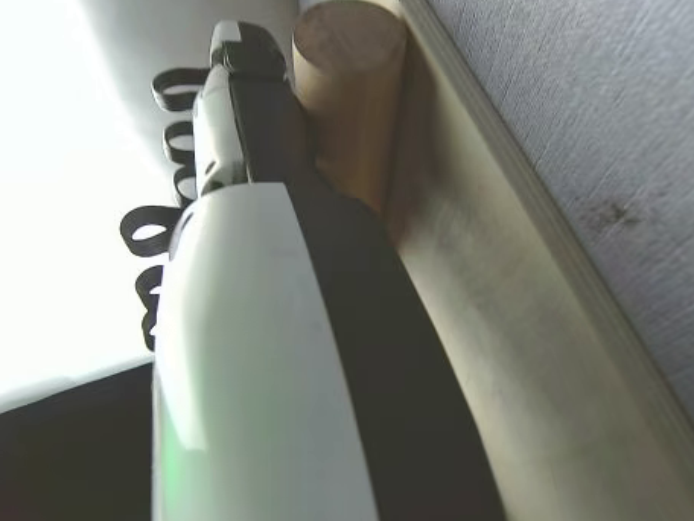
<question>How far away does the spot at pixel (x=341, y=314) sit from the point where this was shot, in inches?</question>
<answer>2.5 in or so.</answer>
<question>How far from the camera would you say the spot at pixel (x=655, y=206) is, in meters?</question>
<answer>0.066 m.</answer>
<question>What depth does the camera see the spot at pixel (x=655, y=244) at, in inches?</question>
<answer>Its depth is about 2.7 in.</answer>
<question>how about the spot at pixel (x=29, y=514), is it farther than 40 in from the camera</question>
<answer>No.</answer>
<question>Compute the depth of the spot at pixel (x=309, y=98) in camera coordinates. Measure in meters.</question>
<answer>Estimated at 0.111 m.</answer>
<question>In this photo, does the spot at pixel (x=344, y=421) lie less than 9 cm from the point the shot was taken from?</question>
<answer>Yes.</answer>
